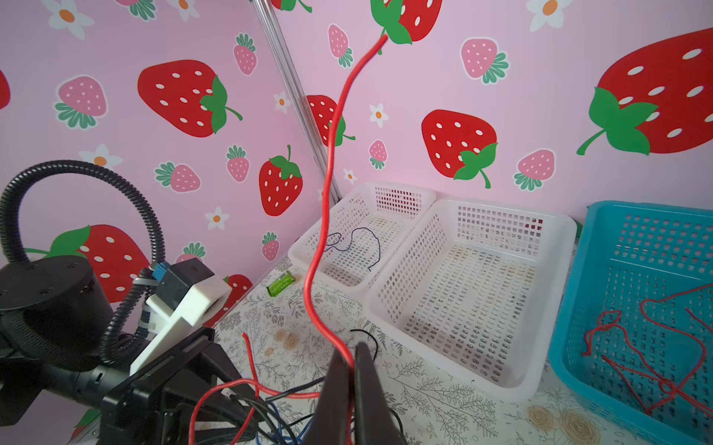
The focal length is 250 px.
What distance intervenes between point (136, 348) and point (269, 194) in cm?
61.6

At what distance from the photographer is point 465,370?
1.051 ft

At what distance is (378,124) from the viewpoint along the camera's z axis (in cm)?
72.0

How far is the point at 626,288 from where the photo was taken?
1.408ft

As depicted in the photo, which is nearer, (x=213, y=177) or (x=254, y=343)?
(x=254, y=343)

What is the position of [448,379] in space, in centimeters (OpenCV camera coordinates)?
(15.9, 25.3, 41.4)

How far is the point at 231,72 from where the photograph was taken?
67.4 centimetres

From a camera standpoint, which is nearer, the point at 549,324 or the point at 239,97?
the point at 549,324

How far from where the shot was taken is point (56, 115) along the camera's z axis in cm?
46.5

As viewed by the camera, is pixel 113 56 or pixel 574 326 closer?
pixel 574 326

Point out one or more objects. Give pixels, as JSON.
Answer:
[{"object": "red cable", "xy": [327, 172]}]

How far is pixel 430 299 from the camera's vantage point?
526 millimetres

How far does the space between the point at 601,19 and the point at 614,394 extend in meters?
0.50

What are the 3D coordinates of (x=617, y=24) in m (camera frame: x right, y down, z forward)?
(0.385, -0.262, 0.363)

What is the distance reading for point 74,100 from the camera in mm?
477

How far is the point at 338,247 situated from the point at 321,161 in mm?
343

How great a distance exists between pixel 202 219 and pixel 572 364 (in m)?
0.80

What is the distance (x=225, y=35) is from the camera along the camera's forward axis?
650 mm
